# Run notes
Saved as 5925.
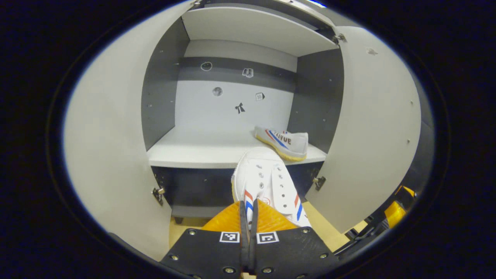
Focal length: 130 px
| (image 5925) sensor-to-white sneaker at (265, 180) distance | 0.16 m |
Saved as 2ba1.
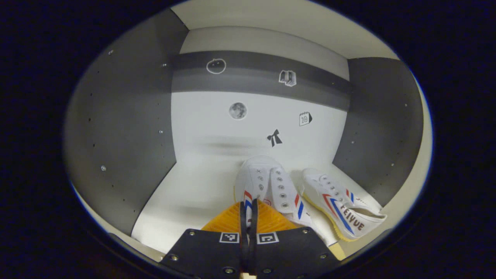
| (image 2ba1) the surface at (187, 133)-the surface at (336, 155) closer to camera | the surface at (187, 133) |
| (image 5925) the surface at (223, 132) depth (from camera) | 0.48 m |
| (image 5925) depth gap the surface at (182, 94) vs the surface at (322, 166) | 0.07 m |
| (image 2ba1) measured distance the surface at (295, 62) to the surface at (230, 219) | 0.40 m |
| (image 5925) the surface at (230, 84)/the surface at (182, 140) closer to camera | the surface at (182, 140) |
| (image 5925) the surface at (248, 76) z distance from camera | 0.47 m |
